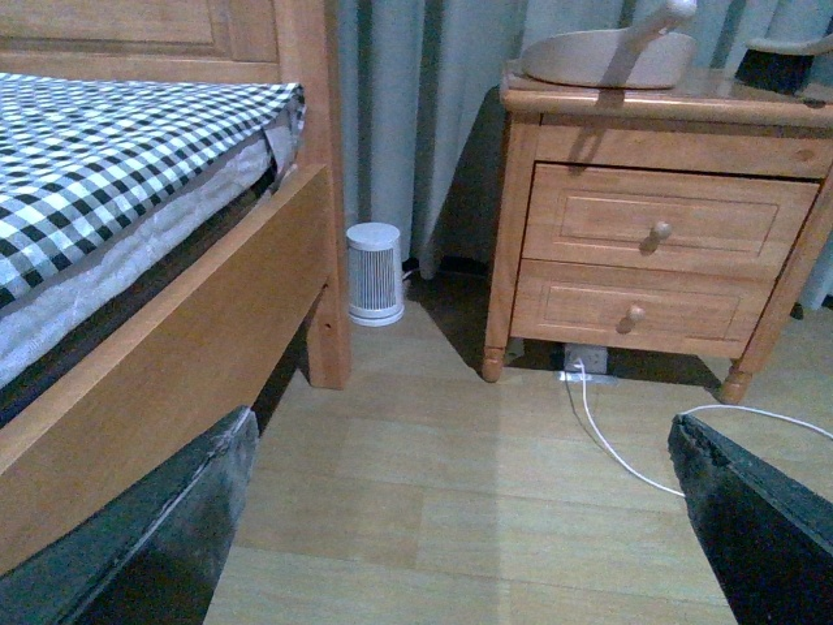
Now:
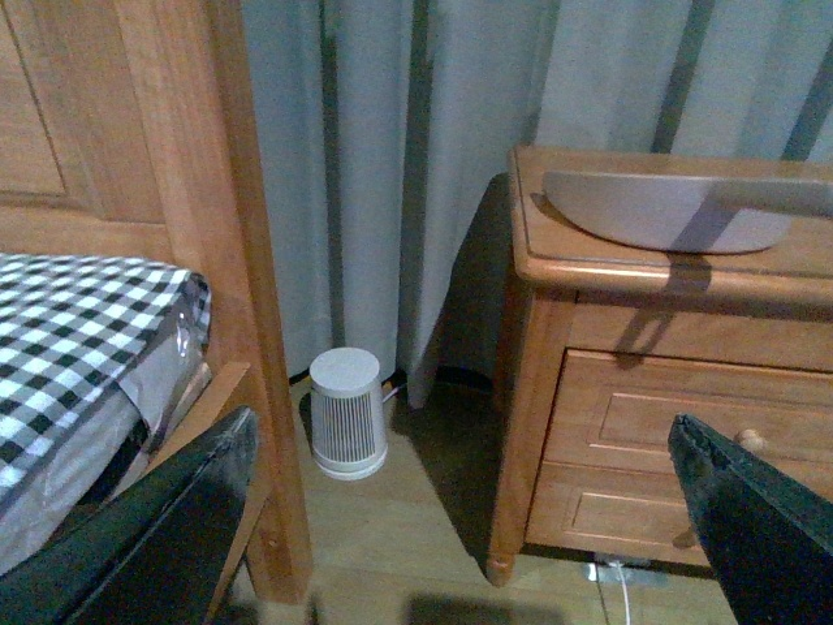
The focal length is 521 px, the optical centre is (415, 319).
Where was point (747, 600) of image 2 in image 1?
on the gripper
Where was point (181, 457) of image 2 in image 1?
on the gripper
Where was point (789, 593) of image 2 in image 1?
on the gripper
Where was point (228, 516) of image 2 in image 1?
on the gripper
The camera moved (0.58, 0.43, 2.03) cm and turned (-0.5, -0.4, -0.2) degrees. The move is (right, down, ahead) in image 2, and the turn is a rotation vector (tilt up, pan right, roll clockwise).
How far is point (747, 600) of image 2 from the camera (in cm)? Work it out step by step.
Match in image 1: it moves with the camera, so can't triangulate
Depth ~ 8.2 cm
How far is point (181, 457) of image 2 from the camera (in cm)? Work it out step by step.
Match in image 1: it moves with the camera, so can't triangulate
Depth ~ 8.3 cm
